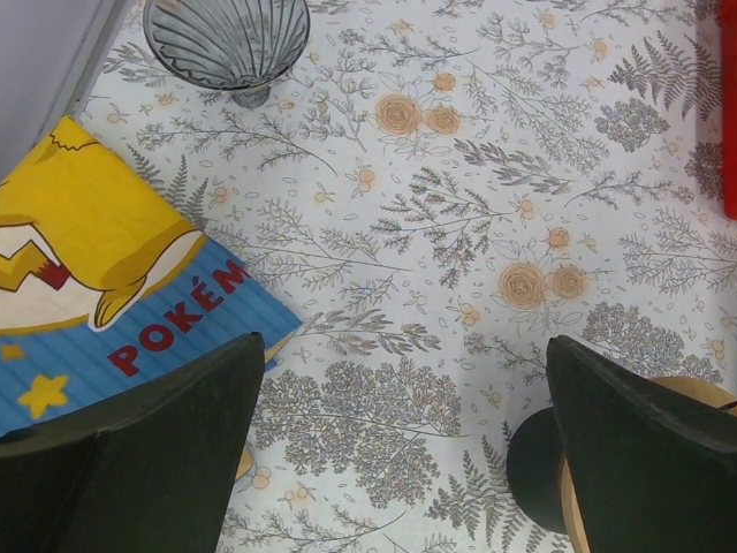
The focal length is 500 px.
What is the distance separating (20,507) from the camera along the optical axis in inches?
2.41

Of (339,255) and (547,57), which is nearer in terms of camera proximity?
(339,255)

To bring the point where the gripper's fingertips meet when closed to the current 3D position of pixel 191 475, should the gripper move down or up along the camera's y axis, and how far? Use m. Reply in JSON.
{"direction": "down", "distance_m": 0.021}

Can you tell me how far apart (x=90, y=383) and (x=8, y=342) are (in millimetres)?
61

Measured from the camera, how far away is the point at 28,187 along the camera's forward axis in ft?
1.189

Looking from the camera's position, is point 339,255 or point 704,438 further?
point 339,255

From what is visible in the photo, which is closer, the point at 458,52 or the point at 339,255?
the point at 339,255

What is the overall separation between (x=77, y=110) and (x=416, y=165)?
0.277 meters

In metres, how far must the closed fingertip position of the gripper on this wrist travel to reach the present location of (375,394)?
0.231

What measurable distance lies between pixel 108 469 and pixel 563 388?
107mm

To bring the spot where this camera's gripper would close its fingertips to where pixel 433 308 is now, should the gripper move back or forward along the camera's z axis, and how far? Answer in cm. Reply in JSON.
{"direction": "forward", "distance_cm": 24.0}

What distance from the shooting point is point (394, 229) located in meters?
0.403

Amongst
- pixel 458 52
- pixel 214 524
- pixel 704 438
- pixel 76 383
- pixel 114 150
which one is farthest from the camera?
pixel 458 52

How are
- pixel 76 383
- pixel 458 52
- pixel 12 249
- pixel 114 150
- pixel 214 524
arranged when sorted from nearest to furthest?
pixel 214 524
pixel 76 383
pixel 12 249
pixel 114 150
pixel 458 52

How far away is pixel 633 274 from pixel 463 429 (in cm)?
19.9

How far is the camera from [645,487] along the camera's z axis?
8.4 cm

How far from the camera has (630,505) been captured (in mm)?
90

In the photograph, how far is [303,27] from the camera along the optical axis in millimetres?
348

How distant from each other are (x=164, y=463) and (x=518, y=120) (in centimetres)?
42.2

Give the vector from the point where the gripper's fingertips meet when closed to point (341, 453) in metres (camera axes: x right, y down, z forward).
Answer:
(-0.030, 0.107, 0.209)

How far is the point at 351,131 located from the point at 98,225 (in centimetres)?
20.4

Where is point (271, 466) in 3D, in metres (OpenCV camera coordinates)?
(-0.068, 0.133, 0.353)

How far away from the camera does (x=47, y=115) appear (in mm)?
446

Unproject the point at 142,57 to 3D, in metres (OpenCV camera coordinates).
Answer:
(-0.188, -0.183, 0.431)

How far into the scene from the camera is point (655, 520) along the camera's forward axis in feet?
0.264

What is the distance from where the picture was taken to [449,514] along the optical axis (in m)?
0.350

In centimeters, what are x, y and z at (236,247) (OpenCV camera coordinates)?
(-10.0, -2.2, 39.3)
